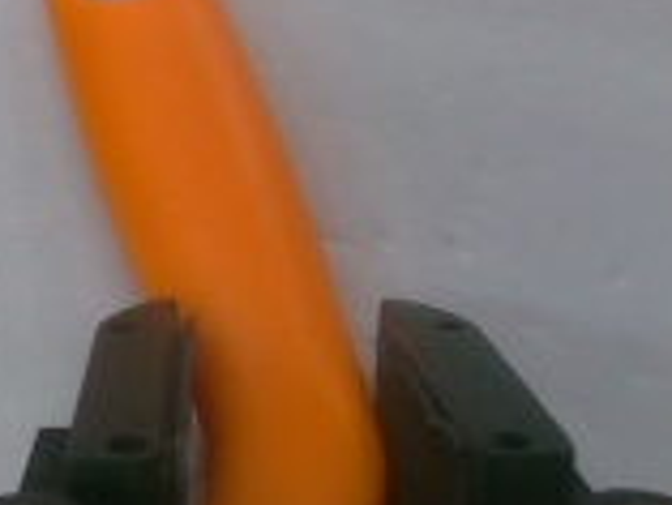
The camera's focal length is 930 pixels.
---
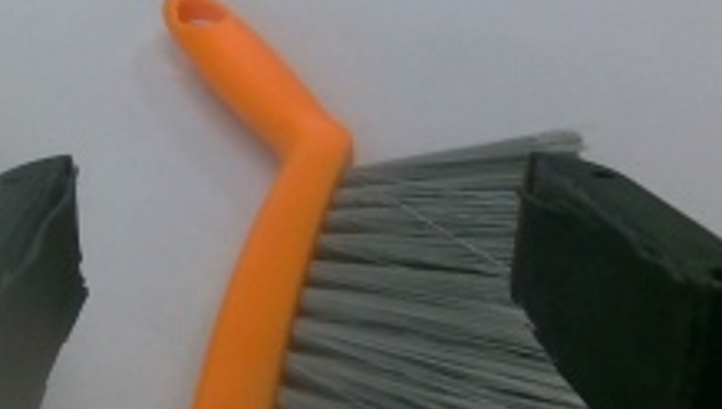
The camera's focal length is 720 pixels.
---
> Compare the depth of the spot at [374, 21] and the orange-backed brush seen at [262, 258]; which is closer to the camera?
The orange-backed brush seen at [262, 258].
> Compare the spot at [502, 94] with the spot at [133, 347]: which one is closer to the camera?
The spot at [133, 347].
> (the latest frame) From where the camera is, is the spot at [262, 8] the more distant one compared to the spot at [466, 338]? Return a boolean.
True
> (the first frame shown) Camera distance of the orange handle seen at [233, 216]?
9.5 cm.
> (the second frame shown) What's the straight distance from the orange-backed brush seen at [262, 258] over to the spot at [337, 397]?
3.8 cm.
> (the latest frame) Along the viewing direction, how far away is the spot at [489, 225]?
19.1 cm.
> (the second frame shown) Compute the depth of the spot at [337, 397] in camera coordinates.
15.5 cm.
